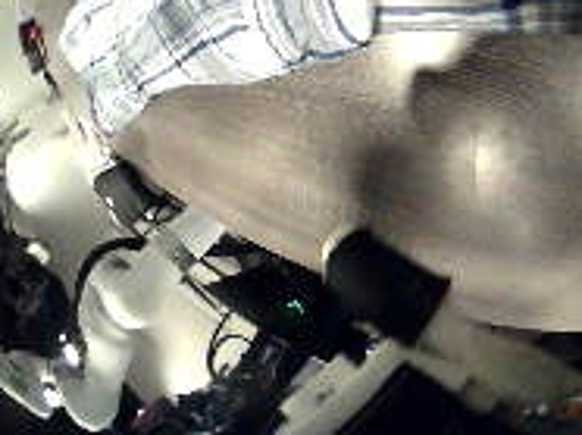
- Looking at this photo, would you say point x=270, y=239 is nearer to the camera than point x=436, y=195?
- No.
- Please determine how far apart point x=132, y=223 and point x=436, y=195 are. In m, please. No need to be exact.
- 1.99 m.
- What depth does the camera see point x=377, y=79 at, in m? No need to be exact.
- 0.09 m.
